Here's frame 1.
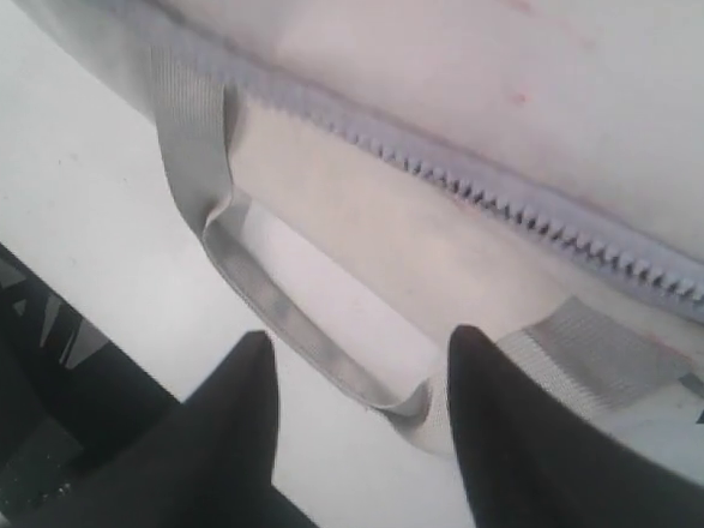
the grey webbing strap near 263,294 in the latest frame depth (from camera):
30.5 cm
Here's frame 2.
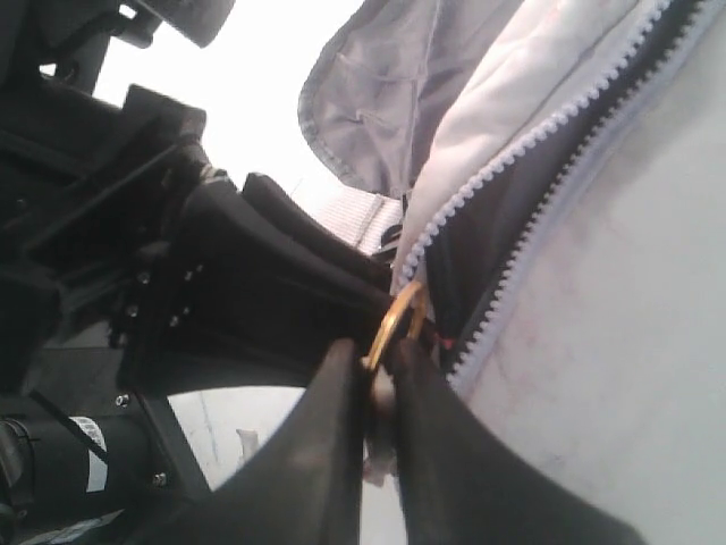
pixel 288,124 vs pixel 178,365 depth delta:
26.4 cm
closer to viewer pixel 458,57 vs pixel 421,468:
pixel 421,468
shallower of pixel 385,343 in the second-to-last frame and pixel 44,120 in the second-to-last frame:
pixel 385,343 in the second-to-last frame
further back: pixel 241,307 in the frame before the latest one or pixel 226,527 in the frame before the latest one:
pixel 241,307 in the frame before the latest one
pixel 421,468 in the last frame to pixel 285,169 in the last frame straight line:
34.9 cm
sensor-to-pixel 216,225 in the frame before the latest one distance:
30.5 cm
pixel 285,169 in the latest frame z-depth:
40.7 cm
